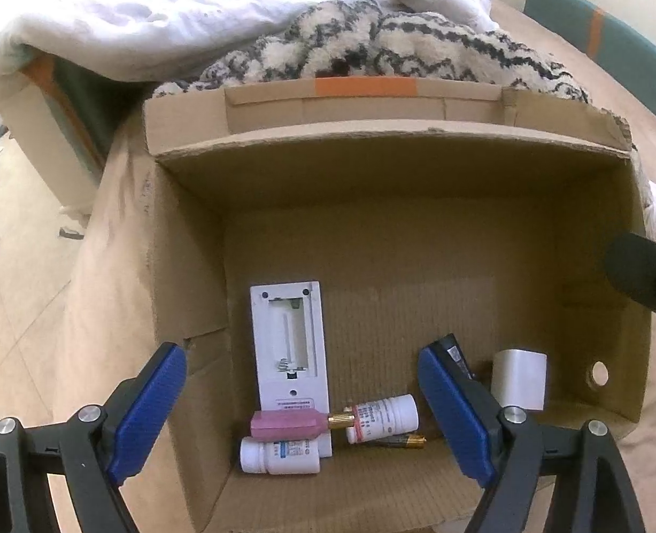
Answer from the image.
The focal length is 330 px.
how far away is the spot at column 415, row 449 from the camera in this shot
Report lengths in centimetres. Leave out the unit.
20.6
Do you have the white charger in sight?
Yes.
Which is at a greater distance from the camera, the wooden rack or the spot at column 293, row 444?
No wooden rack in view.
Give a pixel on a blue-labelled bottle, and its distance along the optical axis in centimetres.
column 279, row 455, 17.9cm
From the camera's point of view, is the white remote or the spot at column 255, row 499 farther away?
white remote
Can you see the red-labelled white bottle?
Yes.
